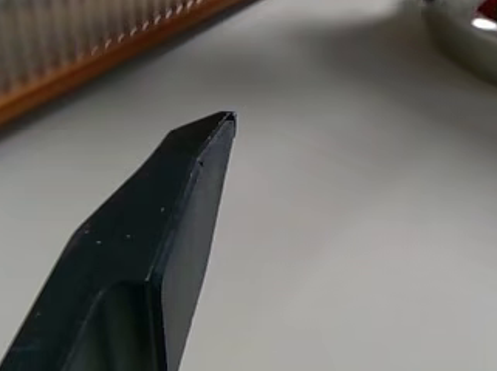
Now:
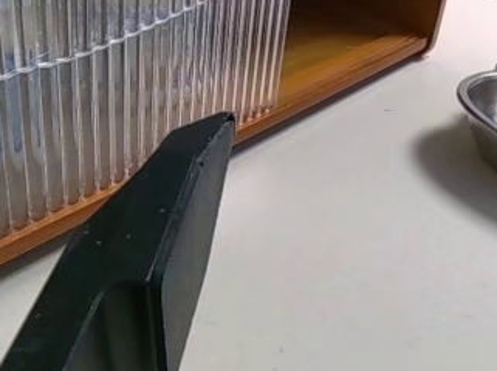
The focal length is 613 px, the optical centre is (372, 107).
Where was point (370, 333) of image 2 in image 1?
[314, 241]
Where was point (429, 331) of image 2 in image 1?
[378, 236]
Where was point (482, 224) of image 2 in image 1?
[438, 118]
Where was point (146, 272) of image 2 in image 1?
on the gripper
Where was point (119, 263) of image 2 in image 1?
on the gripper
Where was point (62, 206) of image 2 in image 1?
out of view
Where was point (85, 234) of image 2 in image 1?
on the gripper
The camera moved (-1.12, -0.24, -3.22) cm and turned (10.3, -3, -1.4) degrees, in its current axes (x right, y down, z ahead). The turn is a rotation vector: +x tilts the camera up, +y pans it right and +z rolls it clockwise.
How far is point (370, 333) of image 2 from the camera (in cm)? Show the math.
In image 1: (314, 241)
Lens distortion: small
Corrected for the turn = (314, 241) rotated by (-10.3, 3, 1.4) degrees = (339, 361)
Disparity in x = 339 - 370 = -31 px
Pixels from centre = 339 - 372 = -33 px
Depth = (focal length × move right - pixels from centre × move ahead) / disparity = (613 × (-1.12) - (-33) × (-3.22)) / (-31) = (-686.56 - 106.26) / (-31) = -792.82 / (-31) = 25.6 cm
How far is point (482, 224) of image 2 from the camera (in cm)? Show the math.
In image 1: (438, 118)
Lens distortion: small
Corrected for the turn = (438, 118) rotated by (-10.3, 3, 1.4) degrees = (471, 232)
Disparity in x = 471 - 482 = -11 px
Pixels from centre = 471 - 372 = 99 px
Depth = (focal length × move right - pixels from centre × move ahead) / disparity = (613 × (-1.12) - 99 × (-3.22)) / (-11) = (-686.56 - (-318.78)) / (-11) = -367.78 / (-11) = 33.4 cm
